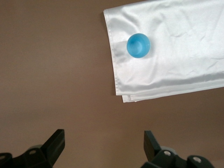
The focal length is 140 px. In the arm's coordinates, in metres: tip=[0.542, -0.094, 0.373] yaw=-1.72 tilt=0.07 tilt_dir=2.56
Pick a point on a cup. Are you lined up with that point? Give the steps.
Cup: at (138, 46)
Spot straight below the gripper: (113, 87)
Offset right in the image ≈ 0.084 m
Offset up in the image ≈ 0.142 m
Image right, in the arm's axes = (cos(yaw), sin(yaw)) = (cos(-1.72), sin(-1.72)) = (-0.149, -0.989)
Image up, in the arm's axes = (-sin(yaw), cos(yaw)) = (0.989, -0.149)
Move = offset right * image right + offset up * image up = 0.084 * (-0.149, -0.989) + 0.142 * (0.989, -0.149) = (0.128, -0.104) m
Goal = tip + move = (0.542, -0.094) + (0.128, -0.104) = (0.670, -0.198) m
Length of the move = sqrt(0.128^2 + (-0.104)^2) = 0.165 m
Lined up (within 0.02 m)? 0.165 >= 0.02, so no
